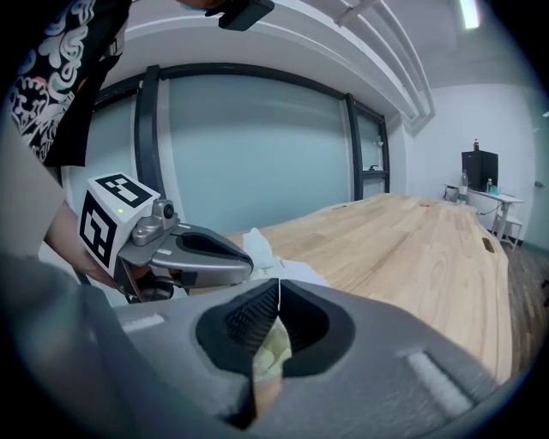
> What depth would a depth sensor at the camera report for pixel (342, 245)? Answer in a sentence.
Along the camera's viewing axis, pixel (342, 245) is 322 mm out.
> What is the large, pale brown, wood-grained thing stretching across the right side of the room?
A wooden table
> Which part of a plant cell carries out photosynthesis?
The chloroplast
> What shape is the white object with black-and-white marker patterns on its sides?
Cube-shaped
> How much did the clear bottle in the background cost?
The photo can't show what the bottle cost.
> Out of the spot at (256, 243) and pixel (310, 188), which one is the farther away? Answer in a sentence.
Comparing the spot at (256, 243) with pixel (310, 188), the object at greater depth is pixel (310, 188).
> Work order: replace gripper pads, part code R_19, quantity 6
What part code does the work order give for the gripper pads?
R_19
